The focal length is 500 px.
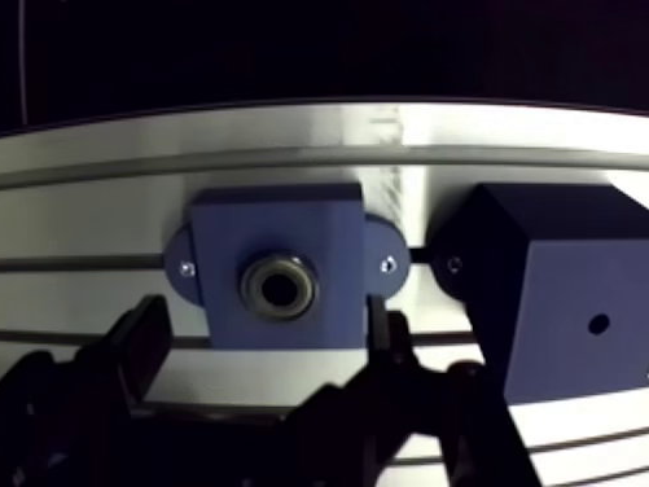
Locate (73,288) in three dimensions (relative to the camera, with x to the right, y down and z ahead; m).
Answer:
(-0.142, 0.024, 0.254)

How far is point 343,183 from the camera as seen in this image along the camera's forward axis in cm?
22.6

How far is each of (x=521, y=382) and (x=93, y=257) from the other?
22.3 centimetres

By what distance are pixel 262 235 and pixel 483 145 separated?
0.355 feet

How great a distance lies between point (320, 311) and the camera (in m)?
0.226

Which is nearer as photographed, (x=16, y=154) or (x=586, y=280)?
(x=586, y=280)

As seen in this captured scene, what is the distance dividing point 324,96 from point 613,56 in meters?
0.145

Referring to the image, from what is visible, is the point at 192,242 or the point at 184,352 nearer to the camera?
the point at 192,242

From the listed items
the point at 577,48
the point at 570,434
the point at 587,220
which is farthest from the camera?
the point at 570,434

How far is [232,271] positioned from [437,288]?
0.103 metres

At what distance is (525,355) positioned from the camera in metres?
0.179

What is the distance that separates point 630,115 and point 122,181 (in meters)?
0.253

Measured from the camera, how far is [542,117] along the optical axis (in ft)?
0.688

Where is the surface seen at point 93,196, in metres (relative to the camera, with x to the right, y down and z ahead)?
(-0.117, -0.024, 0.232)

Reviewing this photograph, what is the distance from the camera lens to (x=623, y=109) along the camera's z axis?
0.210m

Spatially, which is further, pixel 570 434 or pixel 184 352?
pixel 570 434

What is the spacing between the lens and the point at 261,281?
21.2 centimetres

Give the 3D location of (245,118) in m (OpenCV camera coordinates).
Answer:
(-0.036, -0.056, 0.215)

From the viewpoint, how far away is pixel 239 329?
0.232m

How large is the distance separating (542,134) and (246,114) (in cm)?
13.6

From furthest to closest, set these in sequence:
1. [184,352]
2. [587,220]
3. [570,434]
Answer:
[570,434]
[184,352]
[587,220]

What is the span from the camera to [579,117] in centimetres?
20.8

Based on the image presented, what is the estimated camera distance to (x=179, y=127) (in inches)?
8.57
